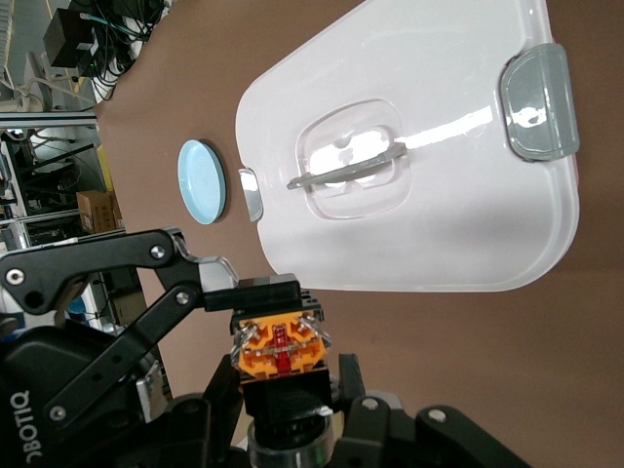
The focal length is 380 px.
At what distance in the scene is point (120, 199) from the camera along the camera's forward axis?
51.03 inches

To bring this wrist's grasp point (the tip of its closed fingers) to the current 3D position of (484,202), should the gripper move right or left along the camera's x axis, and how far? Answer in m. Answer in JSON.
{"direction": "right", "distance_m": 0.127}

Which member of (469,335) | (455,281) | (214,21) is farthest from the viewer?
(214,21)

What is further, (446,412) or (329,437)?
(329,437)

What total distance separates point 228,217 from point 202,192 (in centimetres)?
10.0

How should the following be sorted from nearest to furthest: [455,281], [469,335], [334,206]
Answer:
[455,281], [334,206], [469,335]

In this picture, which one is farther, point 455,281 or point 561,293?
point 561,293

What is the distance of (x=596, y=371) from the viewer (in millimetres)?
371

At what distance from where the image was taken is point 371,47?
29.4cm

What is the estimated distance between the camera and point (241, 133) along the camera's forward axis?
441 millimetres

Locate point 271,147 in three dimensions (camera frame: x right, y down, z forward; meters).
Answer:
(-0.047, -0.095, 0.409)

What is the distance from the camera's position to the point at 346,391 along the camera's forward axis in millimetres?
126

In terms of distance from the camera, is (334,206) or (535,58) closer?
(535,58)

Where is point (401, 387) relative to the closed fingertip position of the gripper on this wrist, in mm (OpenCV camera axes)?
(140, 168, 398)

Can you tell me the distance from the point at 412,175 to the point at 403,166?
0.012m

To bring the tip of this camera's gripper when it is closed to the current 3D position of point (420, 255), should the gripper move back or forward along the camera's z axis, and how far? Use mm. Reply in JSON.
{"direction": "forward", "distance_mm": 143}

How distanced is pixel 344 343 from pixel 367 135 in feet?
1.340

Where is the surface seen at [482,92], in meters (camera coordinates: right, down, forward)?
(0.109, -0.093, 0.243)

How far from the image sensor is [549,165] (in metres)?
0.227

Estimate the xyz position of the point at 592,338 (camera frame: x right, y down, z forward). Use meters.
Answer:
(0.273, 0.102, 0.367)

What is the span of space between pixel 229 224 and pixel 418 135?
58.6 centimetres

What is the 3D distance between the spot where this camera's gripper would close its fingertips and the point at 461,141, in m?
0.194

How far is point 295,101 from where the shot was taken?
369 mm

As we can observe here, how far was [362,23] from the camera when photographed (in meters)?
0.295

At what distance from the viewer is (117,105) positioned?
44.12 inches

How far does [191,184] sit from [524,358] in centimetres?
73.5

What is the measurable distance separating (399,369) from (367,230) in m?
0.304
